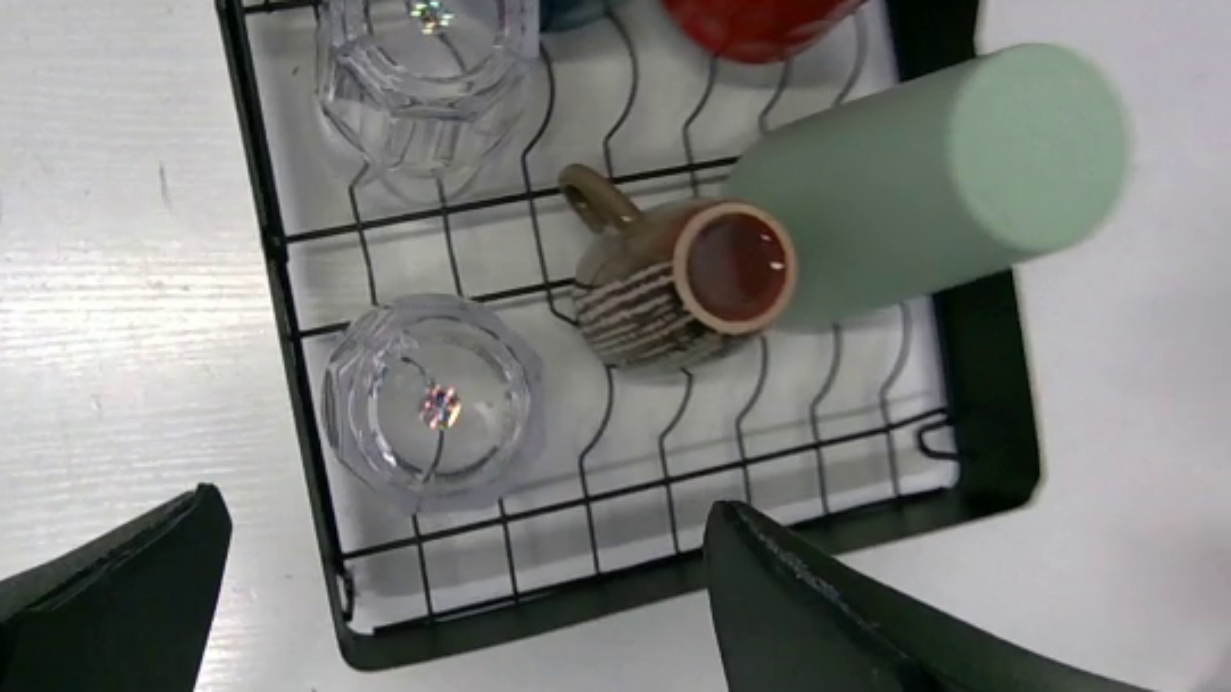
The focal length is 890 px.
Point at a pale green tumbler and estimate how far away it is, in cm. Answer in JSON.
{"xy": [981, 165], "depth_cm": 25.1}
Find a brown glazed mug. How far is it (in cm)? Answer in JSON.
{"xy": [676, 278], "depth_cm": 28.0}
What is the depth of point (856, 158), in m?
0.290
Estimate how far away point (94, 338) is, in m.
0.358
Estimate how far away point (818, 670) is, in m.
0.097
